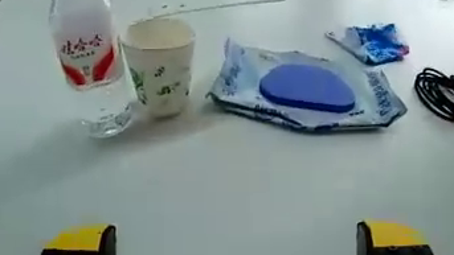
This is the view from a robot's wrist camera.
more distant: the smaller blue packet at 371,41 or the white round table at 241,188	The smaller blue packet.
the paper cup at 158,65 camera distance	23 centimeters.
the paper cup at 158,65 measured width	5 centimeters.
